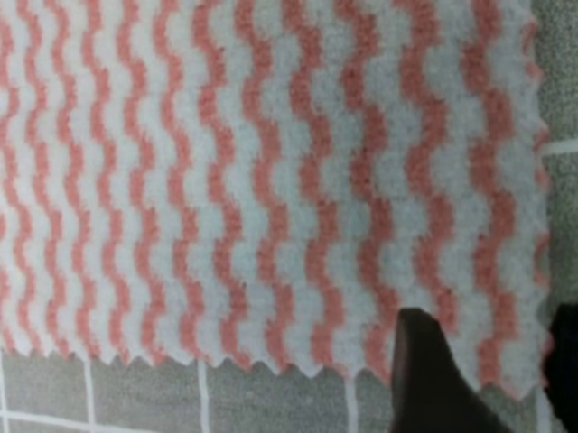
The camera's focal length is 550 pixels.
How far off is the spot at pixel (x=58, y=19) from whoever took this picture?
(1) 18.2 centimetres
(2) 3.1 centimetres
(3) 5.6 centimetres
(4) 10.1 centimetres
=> (1) 18.2 centimetres
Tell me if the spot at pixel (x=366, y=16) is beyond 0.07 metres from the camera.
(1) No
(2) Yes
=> (2) Yes
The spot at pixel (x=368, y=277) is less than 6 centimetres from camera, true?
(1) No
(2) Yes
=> (1) No
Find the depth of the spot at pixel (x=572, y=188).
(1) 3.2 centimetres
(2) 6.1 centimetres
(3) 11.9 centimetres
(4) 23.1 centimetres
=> (3) 11.9 centimetres
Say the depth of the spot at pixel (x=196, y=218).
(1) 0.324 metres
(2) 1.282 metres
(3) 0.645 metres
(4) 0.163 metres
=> (4) 0.163 metres
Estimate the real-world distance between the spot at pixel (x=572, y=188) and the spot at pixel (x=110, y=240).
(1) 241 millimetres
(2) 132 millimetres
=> (2) 132 millimetres
